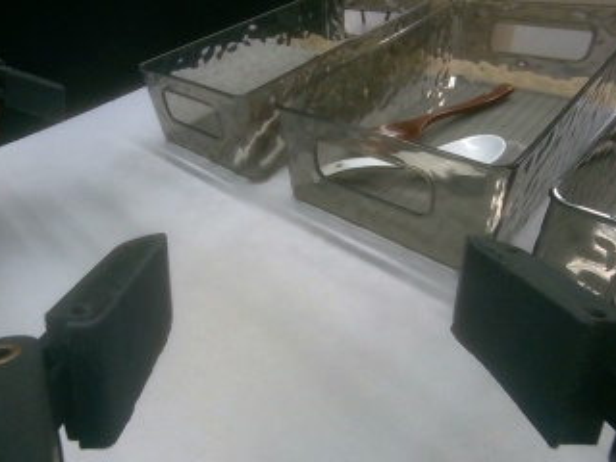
<question>Which sits further from the lens, the surface at (210, 359) or the surface at (289, 285)?</question>
<answer>surface at (289, 285)</answer>
<question>How far away does the surface at (316, 145) sit from the point where this was shot (metres)? Leave out the unit.</question>
<answer>0.271</answer>
<question>Check whether the distance from the camera to the surface at (206, 420) is below 0.3 m.</question>
<answer>yes</answer>
<question>Tell me how far it is between the surface at (568, 385) and the surface at (316, 145). I need it in metres. Leave out the unit.</question>
<answer>0.222</answer>
<question>Depth reading at the surface at (568, 385) (metres)? Leave out the unit.</question>
<answer>0.067</answer>
<question>From where this photo was taken, how far away is the surface at (351, 303) (metres)? Leave out the unit.</question>
<answer>0.245</answer>
